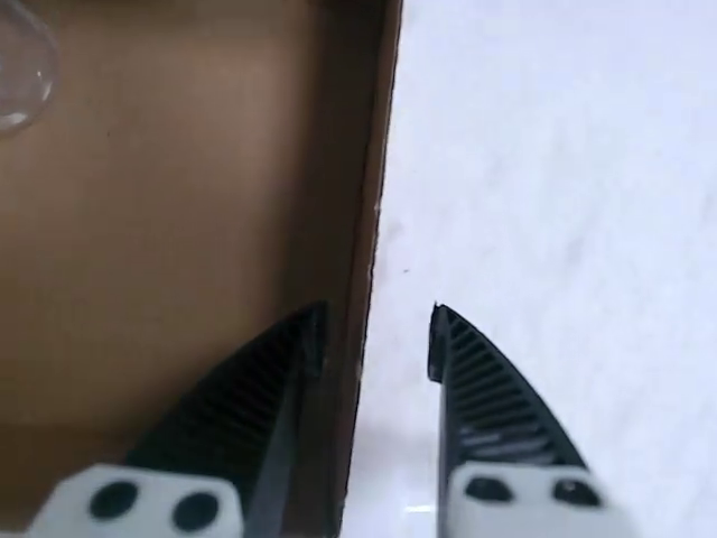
How far into the scene is the spot at pixel (x=192, y=519), counting from the camera? 2.9 inches
In this picture, how far from the camera is the spot at pixel (x=374, y=45)? 7.1 inches
Tell me how far into the scene the spot at pixel (x=644, y=441) sits, measured from the camera. 7.1 inches
